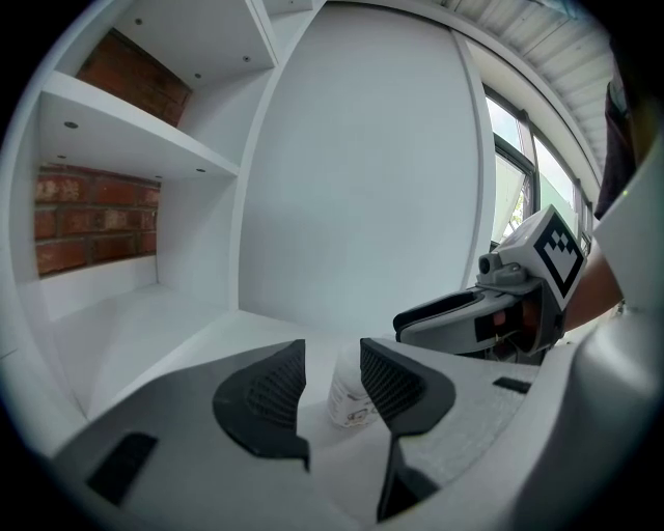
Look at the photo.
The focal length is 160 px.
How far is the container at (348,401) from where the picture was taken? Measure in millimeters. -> 101
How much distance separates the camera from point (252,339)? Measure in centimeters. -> 21.4
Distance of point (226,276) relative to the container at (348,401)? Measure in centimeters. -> 25.7
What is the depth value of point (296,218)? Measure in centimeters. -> 55.0
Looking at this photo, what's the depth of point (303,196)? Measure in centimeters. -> 53.6
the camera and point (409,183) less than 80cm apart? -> Yes
